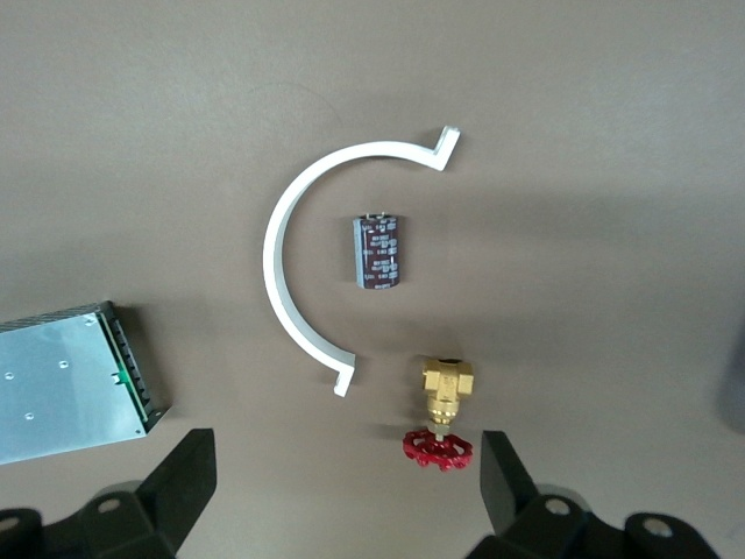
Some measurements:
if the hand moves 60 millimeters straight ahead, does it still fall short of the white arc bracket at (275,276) Yes
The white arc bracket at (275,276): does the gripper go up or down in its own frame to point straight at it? Move the gripper up.
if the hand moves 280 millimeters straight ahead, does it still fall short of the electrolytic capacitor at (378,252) No
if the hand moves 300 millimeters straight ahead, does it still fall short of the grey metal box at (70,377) No
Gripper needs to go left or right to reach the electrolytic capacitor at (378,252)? I'd say right.
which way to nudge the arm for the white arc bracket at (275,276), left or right Left, I think.
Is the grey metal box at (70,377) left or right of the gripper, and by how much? Just about 0.204 meters left.
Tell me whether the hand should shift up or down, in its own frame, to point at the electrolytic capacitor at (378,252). It's up.
